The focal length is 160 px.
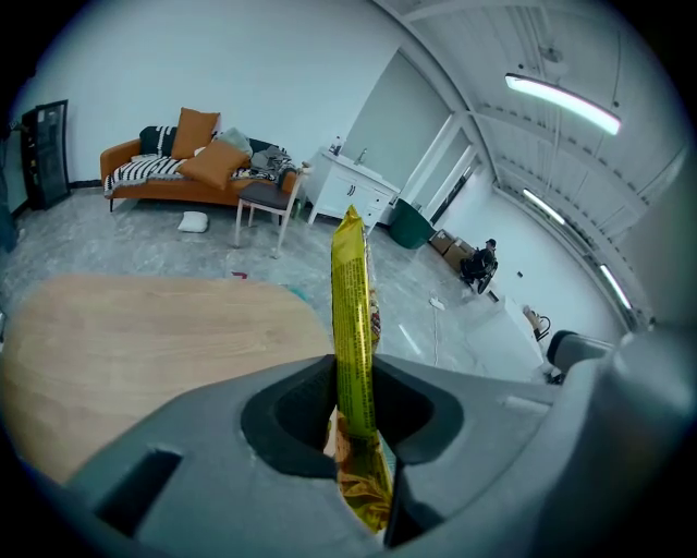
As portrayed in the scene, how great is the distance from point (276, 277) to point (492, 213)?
568.7 centimetres

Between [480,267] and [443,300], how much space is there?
181.8 centimetres

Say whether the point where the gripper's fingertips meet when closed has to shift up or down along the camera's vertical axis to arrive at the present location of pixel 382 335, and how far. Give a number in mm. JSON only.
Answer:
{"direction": "down", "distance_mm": 401}

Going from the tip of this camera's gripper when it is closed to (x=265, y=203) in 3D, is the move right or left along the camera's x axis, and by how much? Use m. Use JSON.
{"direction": "left", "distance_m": 0.520}

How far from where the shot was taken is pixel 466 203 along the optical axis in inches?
144.52

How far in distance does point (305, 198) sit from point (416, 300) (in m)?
1.858

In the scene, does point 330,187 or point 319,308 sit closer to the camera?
point 319,308

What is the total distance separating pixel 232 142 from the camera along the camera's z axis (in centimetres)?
107.3

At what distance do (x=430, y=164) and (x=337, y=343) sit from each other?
11.198 feet

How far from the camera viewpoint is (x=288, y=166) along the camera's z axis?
1.264 m

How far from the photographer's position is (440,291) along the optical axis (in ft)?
7.250

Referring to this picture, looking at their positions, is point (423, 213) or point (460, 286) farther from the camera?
point (423, 213)

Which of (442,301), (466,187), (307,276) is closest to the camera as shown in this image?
(307,276)

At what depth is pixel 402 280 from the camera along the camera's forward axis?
187.8 centimetres

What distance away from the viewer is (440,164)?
8.706 ft

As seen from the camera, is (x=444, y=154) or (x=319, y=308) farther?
(x=444, y=154)

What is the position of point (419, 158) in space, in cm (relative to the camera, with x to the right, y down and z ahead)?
(127.8, -202.1, 243.9)

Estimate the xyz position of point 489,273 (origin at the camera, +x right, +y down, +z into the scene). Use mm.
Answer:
(3025, 13, 2873)

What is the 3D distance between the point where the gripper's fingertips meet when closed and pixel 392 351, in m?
1.114

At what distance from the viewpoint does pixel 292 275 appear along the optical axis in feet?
3.822

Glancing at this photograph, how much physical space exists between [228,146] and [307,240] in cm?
114.9

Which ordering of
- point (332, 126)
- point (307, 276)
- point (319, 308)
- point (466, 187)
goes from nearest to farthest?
1. point (319, 308)
2. point (307, 276)
3. point (332, 126)
4. point (466, 187)

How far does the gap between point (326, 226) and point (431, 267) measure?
6.642 feet

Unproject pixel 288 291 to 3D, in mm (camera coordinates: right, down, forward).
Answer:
(-181, 58, 482)

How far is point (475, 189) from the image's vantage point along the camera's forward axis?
338.1 centimetres

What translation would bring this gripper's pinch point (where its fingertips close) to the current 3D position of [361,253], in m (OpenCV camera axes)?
(0.001, -0.067, 0.004)

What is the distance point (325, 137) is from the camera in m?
1.598
